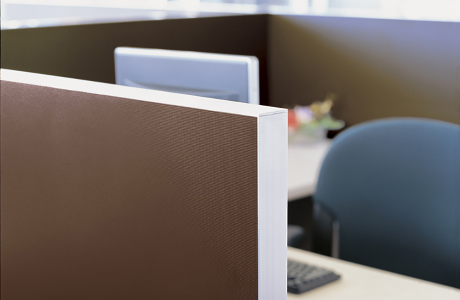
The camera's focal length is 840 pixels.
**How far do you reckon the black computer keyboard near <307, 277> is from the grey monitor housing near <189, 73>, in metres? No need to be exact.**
Somewhere around 0.6m.

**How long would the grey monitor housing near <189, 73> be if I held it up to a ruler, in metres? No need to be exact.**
0.4m end to end.

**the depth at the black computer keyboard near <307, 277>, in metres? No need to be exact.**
Estimated at 2.1m.

